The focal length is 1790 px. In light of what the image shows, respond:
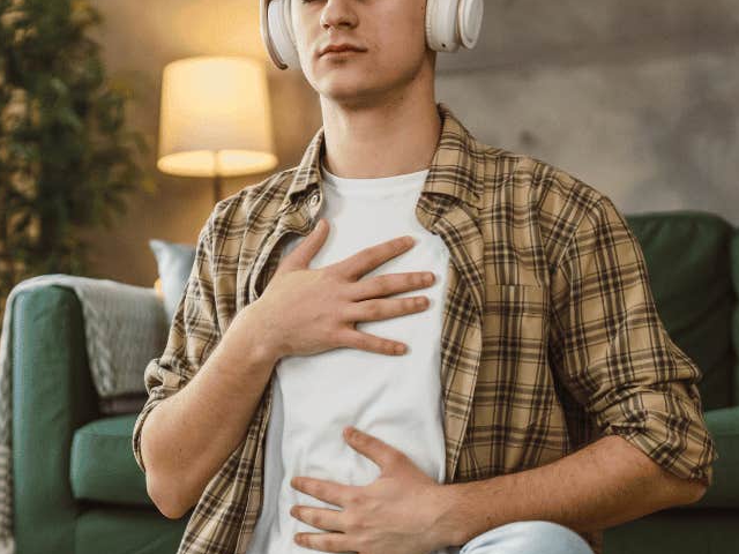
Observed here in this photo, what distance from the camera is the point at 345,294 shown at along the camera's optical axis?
4.91ft

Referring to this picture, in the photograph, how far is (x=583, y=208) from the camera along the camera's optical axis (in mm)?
1590

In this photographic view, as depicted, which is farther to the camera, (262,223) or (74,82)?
(74,82)

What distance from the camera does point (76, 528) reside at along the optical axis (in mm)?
3006

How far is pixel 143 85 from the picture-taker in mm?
5382

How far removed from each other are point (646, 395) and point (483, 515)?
169 millimetres

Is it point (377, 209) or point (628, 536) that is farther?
point (628, 536)

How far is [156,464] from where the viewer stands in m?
1.56

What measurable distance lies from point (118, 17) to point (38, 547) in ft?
8.96

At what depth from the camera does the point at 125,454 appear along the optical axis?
2941 millimetres

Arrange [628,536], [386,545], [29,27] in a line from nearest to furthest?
[386,545]
[628,536]
[29,27]

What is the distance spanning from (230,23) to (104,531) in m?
2.61

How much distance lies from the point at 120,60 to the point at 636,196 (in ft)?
5.33

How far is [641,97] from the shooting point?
4.88m

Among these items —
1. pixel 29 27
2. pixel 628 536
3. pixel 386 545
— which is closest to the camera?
pixel 386 545

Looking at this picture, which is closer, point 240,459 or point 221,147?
point 240,459

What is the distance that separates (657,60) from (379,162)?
3.36m

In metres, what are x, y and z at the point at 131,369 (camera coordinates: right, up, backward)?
(-0.42, -0.16, -3.11)

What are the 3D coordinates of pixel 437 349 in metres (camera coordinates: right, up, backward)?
(0.05, -0.06, -1.51)

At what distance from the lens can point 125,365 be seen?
3.10 m

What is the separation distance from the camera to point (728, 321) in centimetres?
351

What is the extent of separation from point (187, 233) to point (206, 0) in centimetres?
71

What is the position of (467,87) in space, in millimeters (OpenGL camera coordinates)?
(263, 523, -5026)
